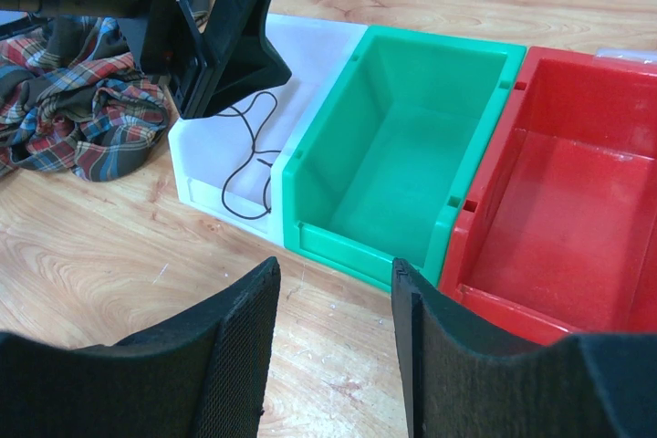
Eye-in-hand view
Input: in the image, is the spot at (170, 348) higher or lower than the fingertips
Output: Lower
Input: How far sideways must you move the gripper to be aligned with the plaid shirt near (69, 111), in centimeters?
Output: 31.1 cm to the left
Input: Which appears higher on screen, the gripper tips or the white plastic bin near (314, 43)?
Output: The white plastic bin near (314, 43)
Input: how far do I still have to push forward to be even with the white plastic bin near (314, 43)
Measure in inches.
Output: 10.1 in
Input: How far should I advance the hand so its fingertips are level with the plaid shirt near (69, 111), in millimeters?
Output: 288 mm
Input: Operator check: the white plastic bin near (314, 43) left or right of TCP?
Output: Left
